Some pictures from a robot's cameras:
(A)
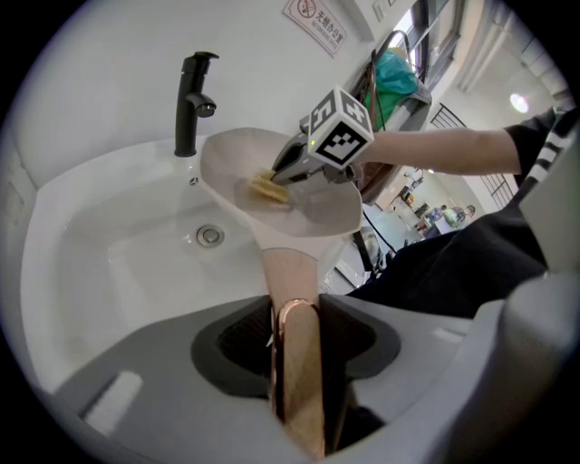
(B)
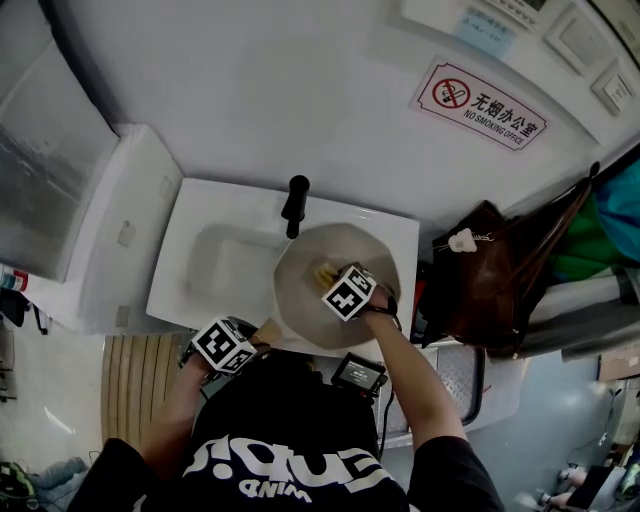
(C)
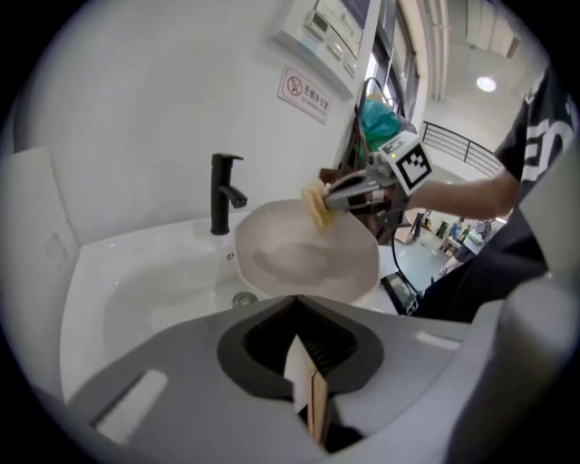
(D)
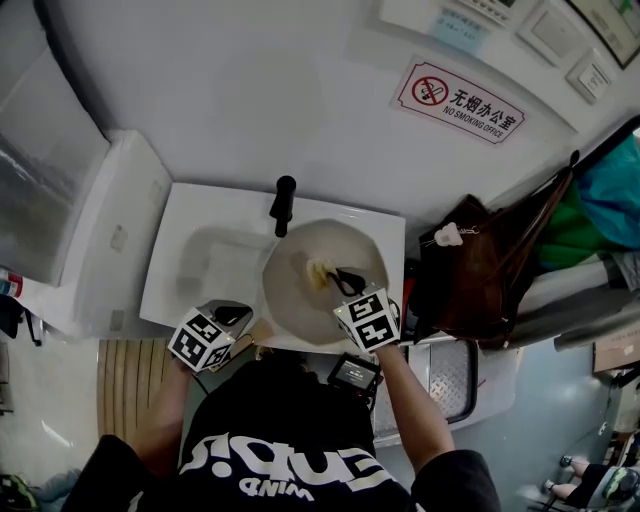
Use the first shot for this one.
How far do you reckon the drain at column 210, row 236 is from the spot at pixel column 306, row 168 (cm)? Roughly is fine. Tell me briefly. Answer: That's roughly 25 cm.
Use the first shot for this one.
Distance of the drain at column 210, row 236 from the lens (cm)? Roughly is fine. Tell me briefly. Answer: About 29 cm from the camera.
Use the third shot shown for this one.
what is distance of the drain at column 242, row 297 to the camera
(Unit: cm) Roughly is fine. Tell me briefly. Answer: 32 cm, roughly.
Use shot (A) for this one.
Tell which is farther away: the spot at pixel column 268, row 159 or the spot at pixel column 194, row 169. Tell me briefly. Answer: Farther: the spot at pixel column 268, row 159
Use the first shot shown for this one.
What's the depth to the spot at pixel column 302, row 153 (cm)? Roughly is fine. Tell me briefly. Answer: It's 21 cm away.
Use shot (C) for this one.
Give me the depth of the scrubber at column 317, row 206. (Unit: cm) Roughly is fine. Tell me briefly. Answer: The depth is 23 cm.
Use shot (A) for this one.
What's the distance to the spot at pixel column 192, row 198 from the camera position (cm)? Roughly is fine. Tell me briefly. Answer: About 26 cm from the camera.
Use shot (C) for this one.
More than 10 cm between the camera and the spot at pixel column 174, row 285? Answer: yep
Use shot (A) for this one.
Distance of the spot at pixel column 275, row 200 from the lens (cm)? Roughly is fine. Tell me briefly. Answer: Estimated at 29 cm.
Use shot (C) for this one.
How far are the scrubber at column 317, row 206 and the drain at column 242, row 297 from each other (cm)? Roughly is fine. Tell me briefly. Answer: Roughly 29 cm in a straight line.
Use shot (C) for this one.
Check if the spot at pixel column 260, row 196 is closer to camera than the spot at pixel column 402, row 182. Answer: nope
